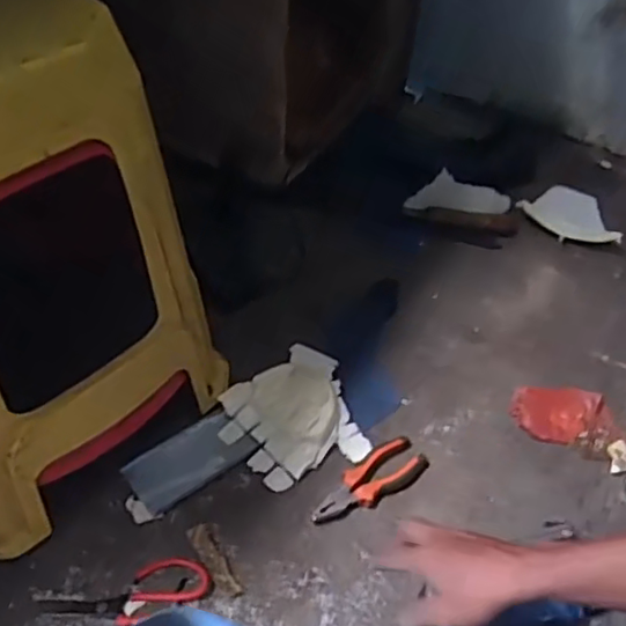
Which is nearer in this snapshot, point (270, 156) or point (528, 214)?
point (270, 156)

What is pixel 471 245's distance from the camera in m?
1.179

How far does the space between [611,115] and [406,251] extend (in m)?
0.548

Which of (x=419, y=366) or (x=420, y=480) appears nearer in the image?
(x=420, y=480)

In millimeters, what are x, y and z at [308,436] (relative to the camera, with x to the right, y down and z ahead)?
(-6, 155, 866)

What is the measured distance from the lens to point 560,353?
3.414 feet

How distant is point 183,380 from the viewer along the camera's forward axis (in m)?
0.804

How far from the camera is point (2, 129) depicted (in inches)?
20.32

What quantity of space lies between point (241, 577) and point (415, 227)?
649 millimetres

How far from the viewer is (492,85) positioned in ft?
4.946

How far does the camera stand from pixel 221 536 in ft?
2.573

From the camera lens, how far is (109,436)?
74.6cm

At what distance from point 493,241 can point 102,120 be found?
775mm

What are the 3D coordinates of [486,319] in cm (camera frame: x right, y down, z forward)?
(26.0, 1.2, 105.1)

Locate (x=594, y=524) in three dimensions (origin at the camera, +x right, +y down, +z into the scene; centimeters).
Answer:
(33.7, 25.4, 82.7)

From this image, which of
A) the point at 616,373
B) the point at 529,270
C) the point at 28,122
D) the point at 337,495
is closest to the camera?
the point at 28,122

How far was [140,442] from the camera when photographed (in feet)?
2.719

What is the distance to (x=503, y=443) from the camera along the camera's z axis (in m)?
0.907

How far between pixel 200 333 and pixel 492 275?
1.817 feet

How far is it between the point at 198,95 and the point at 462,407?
1.796 ft

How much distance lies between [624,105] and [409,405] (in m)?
0.811

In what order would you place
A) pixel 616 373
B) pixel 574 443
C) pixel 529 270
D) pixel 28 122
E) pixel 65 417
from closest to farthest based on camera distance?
pixel 28 122 < pixel 65 417 < pixel 574 443 < pixel 616 373 < pixel 529 270
